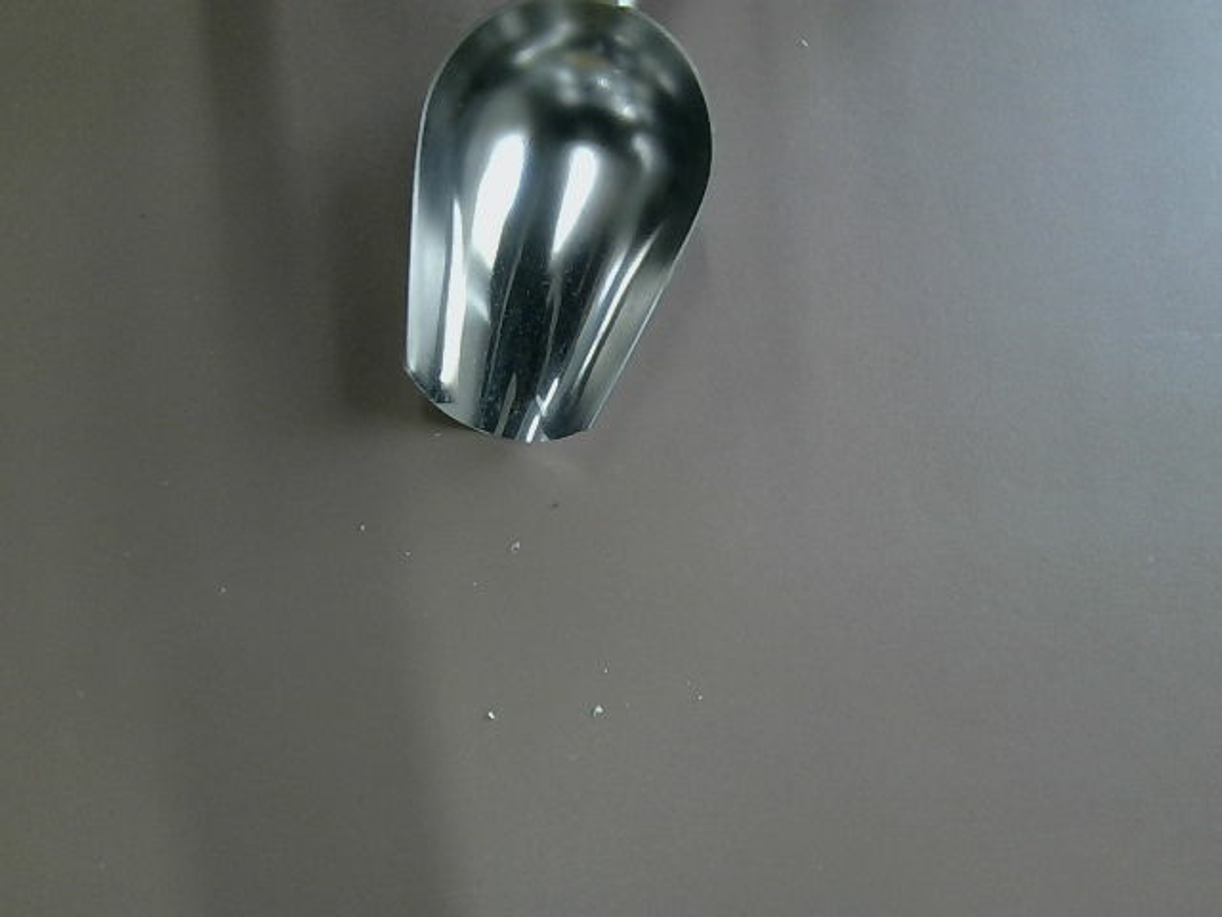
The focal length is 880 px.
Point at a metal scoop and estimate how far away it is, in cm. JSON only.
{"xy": [566, 151], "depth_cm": 30.5}
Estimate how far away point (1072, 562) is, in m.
0.339
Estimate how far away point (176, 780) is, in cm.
31.6
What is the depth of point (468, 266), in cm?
30.1
